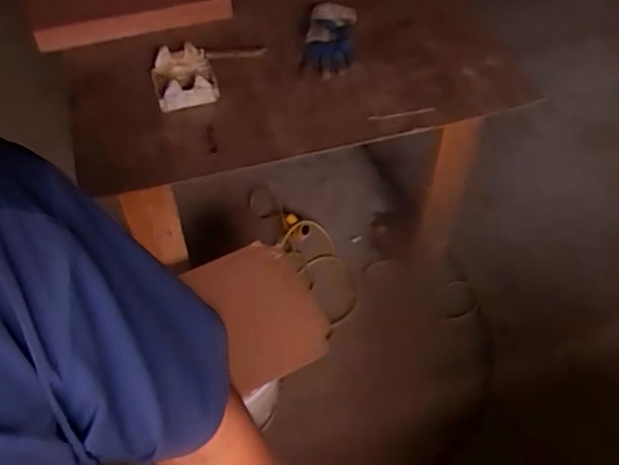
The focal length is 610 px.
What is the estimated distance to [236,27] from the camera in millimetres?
1277

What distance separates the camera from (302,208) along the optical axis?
6.066 ft

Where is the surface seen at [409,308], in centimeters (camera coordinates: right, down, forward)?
(27.2, 20.8, 166.0)

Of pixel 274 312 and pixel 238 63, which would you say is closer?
pixel 238 63

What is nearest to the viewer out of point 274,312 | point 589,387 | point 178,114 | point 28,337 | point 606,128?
point 28,337

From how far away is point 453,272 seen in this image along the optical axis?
1737 millimetres

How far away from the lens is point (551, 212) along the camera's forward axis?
5.974 feet

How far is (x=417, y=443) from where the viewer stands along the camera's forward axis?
1444 mm

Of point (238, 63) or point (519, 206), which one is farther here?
point (519, 206)

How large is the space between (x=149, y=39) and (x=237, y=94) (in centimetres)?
22.2

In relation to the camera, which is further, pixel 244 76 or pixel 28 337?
pixel 244 76

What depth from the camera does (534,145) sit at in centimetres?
194.8

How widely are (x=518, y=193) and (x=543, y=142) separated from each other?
0.776ft

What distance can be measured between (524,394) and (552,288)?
353 millimetres

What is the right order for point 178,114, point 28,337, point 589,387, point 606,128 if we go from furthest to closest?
1. point 606,128
2. point 589,387
3. point 178,114
4. point 28,337

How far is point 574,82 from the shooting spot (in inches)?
81.97

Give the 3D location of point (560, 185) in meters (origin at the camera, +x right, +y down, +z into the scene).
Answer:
(0.771, -0.144, 1.875)

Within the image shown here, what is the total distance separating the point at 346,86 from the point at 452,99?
7.66 inches

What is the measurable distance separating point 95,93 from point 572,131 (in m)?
1.534

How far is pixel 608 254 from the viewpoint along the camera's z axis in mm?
1760

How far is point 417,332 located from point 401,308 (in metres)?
0.083

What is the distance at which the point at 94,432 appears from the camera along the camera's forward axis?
0.314 m

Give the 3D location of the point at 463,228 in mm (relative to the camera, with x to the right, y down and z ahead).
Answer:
(450, -11, 1782)
